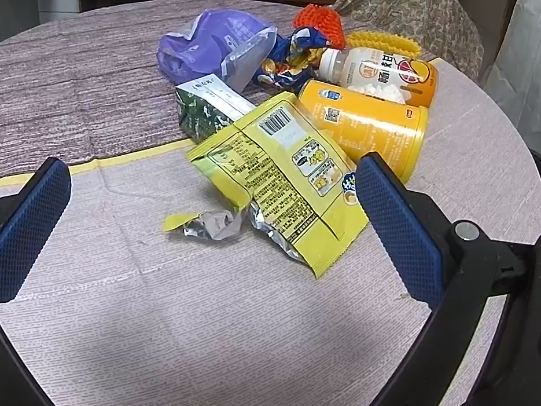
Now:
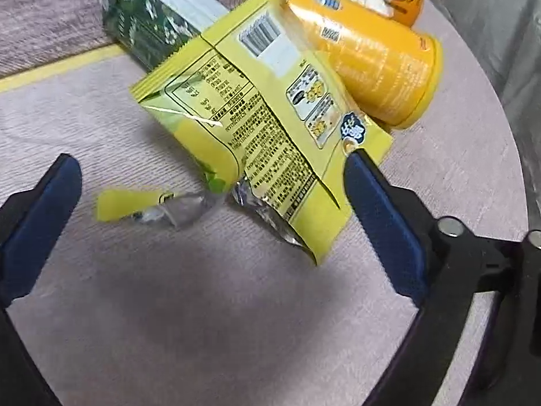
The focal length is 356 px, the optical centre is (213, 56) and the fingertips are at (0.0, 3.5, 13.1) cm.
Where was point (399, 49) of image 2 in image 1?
[388, 120]
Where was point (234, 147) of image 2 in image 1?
[251, 190]
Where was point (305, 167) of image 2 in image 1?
[307, 207]
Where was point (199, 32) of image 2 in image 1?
[233, 122]
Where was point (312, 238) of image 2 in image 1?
[312, 258]
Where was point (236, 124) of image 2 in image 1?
[252, 176]
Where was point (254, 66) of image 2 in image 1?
[268, 141]
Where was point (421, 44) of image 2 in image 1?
[408, 113]
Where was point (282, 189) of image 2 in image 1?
[286, 220]
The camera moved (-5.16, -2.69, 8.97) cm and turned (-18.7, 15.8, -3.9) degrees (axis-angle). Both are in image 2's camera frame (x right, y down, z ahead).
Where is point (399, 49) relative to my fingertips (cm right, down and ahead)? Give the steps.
Match in image 1: (388, 120)
Lens distortion: noticeable, but triangulation still works here
Without the rotation = (388, 120) rotated by (18.7, -15.8, 3.9) degrees = (276, 9)
Disparity in x = 276 - 399 = -123 px
Pixels from centre = 276 - 213 = 63 px
Depth = (focal length * move right - pixels from centre * move ahead) / disparity = (356 * (-5.16) - 63 * 8.97) / (-123) = (-1836.96 - 565.11) / (-123) = -2402.07 / (-123) = 19.5 cm
Right of the camera ~ 11.3 cm
Down from the camera ~ -0.4 cm
Offset = (right, down, depth) - fingertips = (11.3, -0.4, 19.5) - (0.0, 3.5, 13.1) = (11.3, -3.9, 6.4) cm
Between the fingers? no
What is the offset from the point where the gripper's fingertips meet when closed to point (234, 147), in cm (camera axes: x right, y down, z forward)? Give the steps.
Match in image 1: (251, 190)
Lens distortion: small
Without the rotation = (251, 190) rotated by (18.7, -15.8, 3.9) degrees = (147, 67)
Disparity in x = 147 - 234 = -87 px
Pixels from centre = 147 - 213 = -66 px
Depth = (focal length * move right - pixels from centre * move ahead) / disparity = (356 * (-5.16) - (-66) * 8.97) / (-87) = (-1836.96 - (-592.02)) / (-87) = -1244.94 / (-87) = 14.3 cm
Right of the camera = (x - centre x) * depth / focal length = (234 - 213) * 14.3 / 356 = 0.8 cm
Down from the camera = (y - centre y) * depth / focal length = (147 - 56) * 14.3 / 356 = 3.7 cm
Offset = (right, down, depth) - fingertips = (0.8, 3.7, 14.3) - (0.0, 3.5, 13.1) = (0.8, 0.2, 1.2) cm
Between the fingers? maybe
